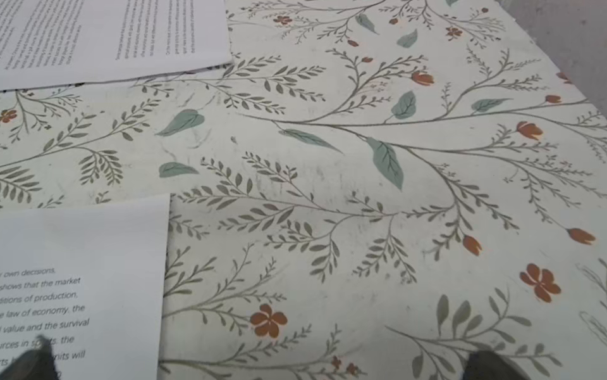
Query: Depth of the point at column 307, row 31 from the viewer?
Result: About 34.7 cm.
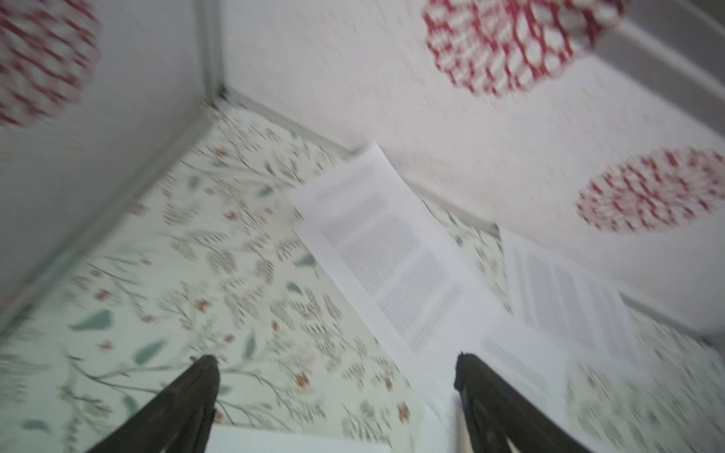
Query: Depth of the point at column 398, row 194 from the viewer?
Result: About 46.5 cm.
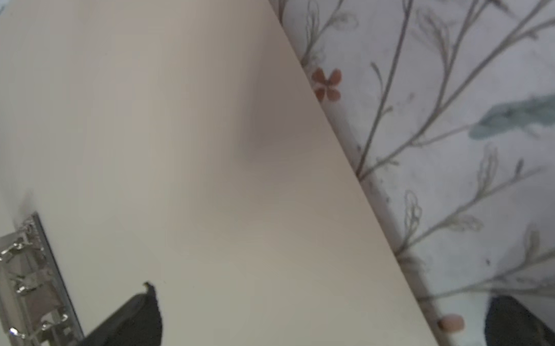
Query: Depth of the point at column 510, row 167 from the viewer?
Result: About 8.4 cm.
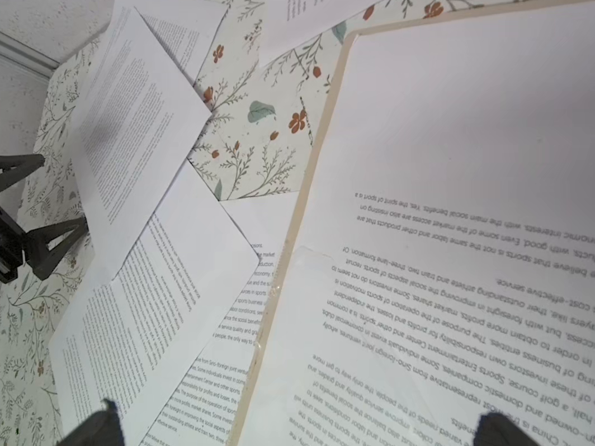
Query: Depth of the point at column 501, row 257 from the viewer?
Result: About 17.4 cm.
